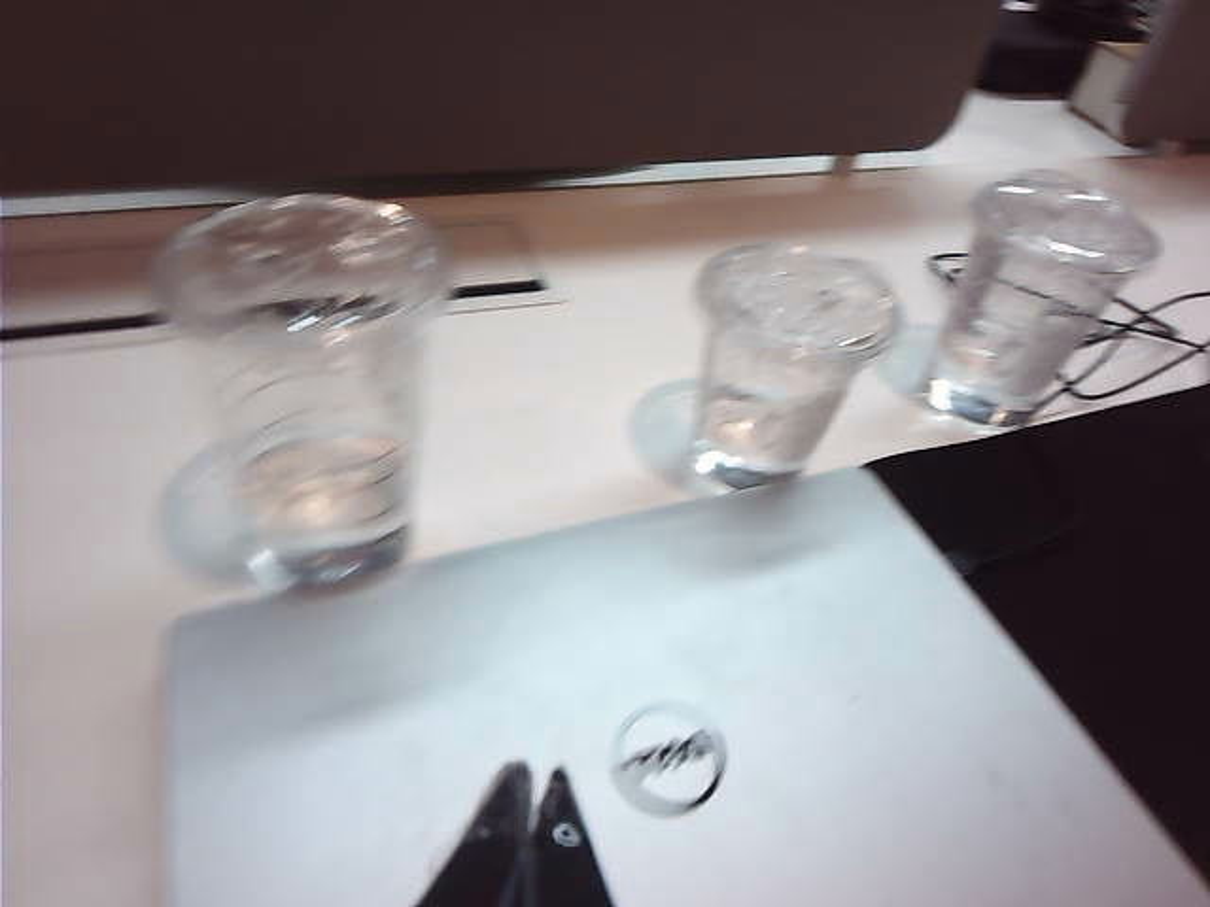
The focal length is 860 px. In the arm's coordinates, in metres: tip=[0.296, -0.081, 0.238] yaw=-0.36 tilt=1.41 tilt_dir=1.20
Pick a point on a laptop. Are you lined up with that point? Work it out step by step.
Laptop: at (755, 662)
Spot straight below the gripper: below the picture
Offset right in the picture ≈ 0.075 m
Offset up in the picture ≈ 0.172 m
Picture right, in the arm's axes = (cos(yaw), sin(yaw)) = (cos(-0.36), sin(-0.36)) = (0.936, -0.352)
Picture up, in the arm's axes = (-sin(yaw), cos(yaw)) = (0.352, 0.936)
Move = offset right × picture right + offset up × picture up = 0.075 × (0.936, -0.352) + 0.172 × (0.352, 0.936) = (0.131, 0.135) m
New position = tip + move = (0.296, -0.081) + (0.131, 0.135) = (0.427, 0.054) m
Distance to move = √(0.131² + 0.135²) = 0.188 m
Lined up (within 0.02 m)? 0.188 ≥ 0.02, so no
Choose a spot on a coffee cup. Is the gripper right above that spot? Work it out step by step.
Coffee cup: at (785, 361)
Spot straight below the gripper: below the picture
Offset right in the picture ≈ 0.085 m
Offset up in the picture ≈ 0.268 m
Picture right, in the arm's axes = (cos(yaw), sin(yaw)) = (cos(-0.36), sin(-0.36)) = (0.936, -0.352)
Picture up, in the arm's axes = (-sin(yaw), cos(yaw)) = (0.352, 0.936)
Move = offset right × picture right + offset up × picture up = 0.085 × (0.936, -0.352) + 0.268 × (0.352, 0.936) = (0.174, 0.221) m
New position = tip + move = (0.296, -0.081) + (0.174, 0.221) = (0.470, 0.140) m
Distance to move = √(0.174² + 0.221²) = 0.281 m
Lined up (within 0.02 m)? 0.281 ≥ 0.02, so no
